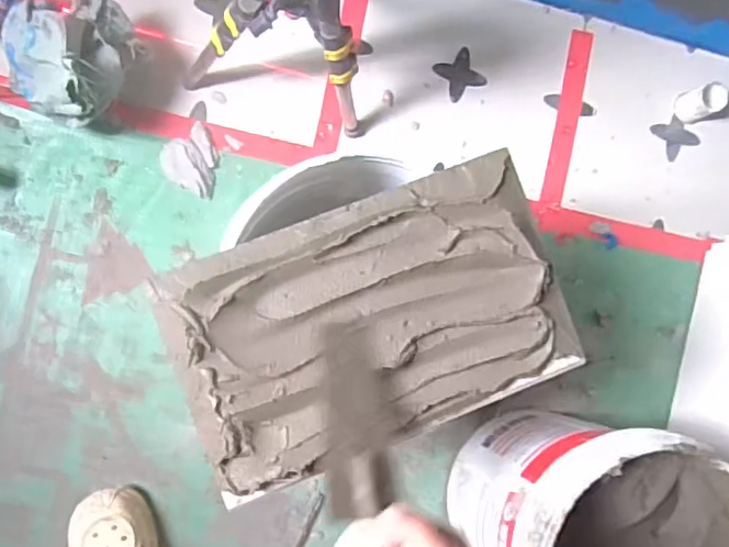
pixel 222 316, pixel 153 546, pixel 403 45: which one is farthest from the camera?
pixel 403 45

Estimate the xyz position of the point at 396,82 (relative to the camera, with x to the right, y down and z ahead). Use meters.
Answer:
(0.052, -0.311, 1.052)

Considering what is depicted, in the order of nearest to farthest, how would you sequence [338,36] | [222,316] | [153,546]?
[222,316] < [338,36] < [153,546]

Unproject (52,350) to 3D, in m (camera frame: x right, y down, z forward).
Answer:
(-0.478, 0.118, 0.948)

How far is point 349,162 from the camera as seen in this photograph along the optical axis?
668mm

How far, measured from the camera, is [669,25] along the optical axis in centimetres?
109.1

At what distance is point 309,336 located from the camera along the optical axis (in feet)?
2.039

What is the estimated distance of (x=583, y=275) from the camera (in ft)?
3.615

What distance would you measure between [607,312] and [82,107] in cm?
87.8

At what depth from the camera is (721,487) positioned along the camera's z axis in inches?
33.04

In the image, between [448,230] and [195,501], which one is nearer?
[448,230]

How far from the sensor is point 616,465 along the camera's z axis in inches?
28.79

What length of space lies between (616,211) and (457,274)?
1.875ft

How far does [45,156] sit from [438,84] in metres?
0.641

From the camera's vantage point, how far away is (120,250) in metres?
0.976

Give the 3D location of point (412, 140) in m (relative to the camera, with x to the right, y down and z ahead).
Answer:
(0.077, -0.219, 1.058)

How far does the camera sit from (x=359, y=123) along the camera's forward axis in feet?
3.392

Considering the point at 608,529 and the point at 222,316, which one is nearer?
the point at 222,316

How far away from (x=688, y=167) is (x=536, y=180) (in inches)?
10.52

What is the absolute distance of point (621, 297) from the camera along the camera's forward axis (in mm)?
1108

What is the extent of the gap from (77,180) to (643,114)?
94.0 cm

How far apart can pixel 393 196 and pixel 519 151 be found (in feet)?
1.698

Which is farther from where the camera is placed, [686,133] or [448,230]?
[686,133]
